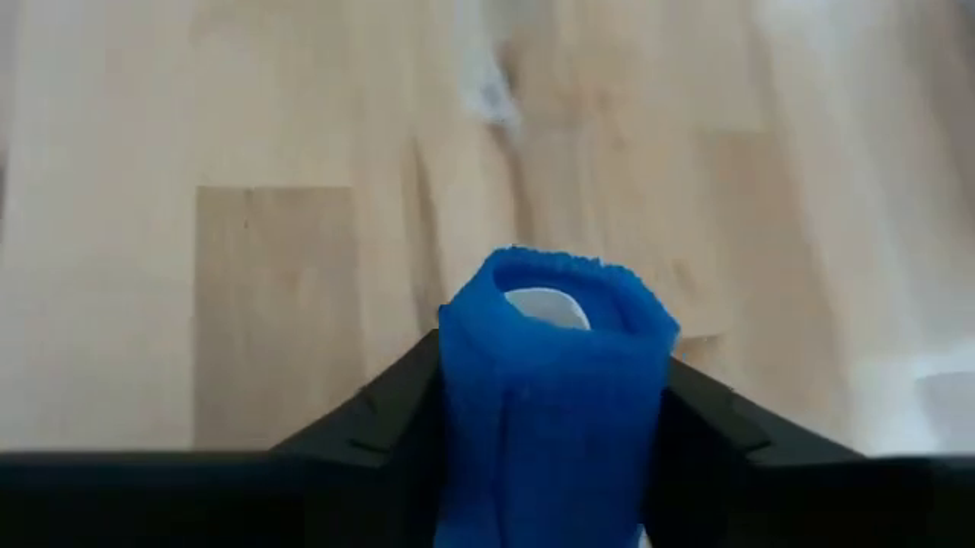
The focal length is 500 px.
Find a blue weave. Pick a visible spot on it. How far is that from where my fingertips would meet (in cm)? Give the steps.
Where the fingertips would meet: pixel (535, 356), depth ≈ 10.9 cm
Blue weave: pixel (553, 387), depth ≈ 7.2 cm
Ahead = object depth - fingertip depth = 7.2 - 10.9 = -3.7 cm
Right of the fingertips ≈ -0.1 cm
Down from the fingertips ≈ -0.2 cm
Distance = √(ahead² + right² + down²) = √((-3.7)² + (-0.1)² + (-0.2)²) = 3.7 cm
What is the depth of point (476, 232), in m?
0.165
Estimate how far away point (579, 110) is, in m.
0.189
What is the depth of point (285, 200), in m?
0.150
